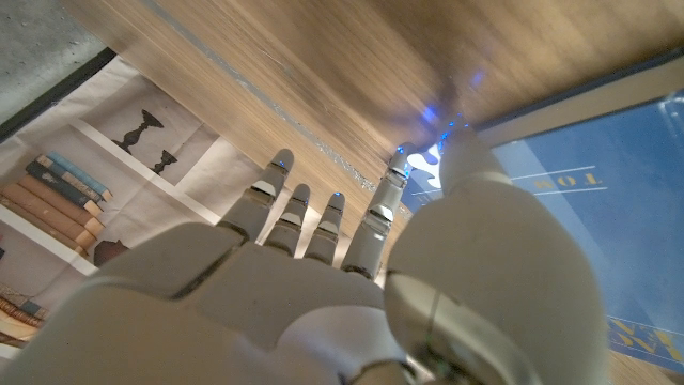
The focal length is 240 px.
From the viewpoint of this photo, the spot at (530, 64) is 0.104 metres away.
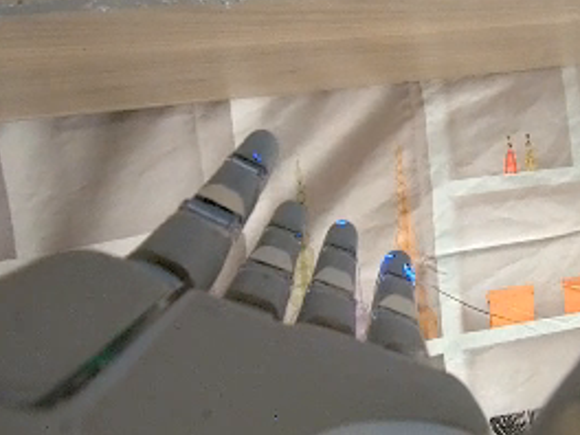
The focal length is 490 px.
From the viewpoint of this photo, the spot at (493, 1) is 0.311 metres away.
